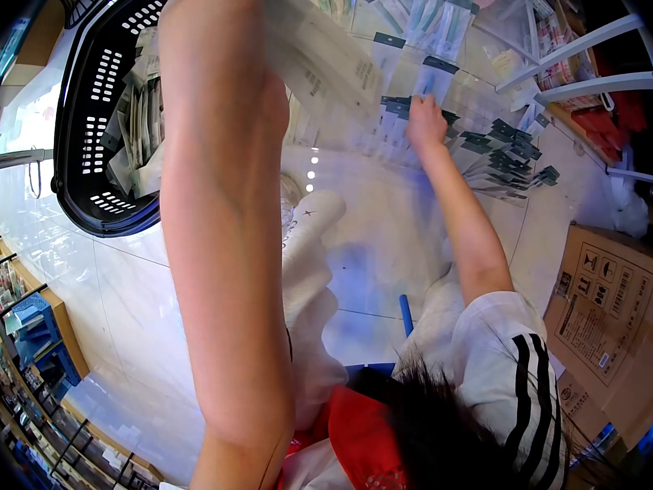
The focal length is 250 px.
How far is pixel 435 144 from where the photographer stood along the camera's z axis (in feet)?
1.113

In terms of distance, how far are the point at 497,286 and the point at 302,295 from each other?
0.223 meters

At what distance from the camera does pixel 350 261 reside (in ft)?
2.244

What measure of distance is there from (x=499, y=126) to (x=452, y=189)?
0.283 m

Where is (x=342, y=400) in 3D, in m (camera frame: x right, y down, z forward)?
(0.016, 0.168, 0.235)

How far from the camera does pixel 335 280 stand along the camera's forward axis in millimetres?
695

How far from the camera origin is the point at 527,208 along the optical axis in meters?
0.607

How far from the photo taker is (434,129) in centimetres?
34.0

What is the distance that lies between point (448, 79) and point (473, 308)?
47.1cm

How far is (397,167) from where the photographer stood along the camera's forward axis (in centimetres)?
59.6

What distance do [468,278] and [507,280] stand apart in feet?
0.178

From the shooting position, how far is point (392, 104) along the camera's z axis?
1.401 ft

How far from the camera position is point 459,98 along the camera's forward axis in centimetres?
52.4

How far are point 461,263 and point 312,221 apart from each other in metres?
0.209

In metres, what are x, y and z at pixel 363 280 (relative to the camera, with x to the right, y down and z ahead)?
(0.103, 0.101, 0.697)

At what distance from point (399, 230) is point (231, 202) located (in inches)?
24.21

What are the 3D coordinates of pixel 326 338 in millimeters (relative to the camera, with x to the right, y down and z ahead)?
(0, 280, 719)

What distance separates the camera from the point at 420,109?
13.79 inches
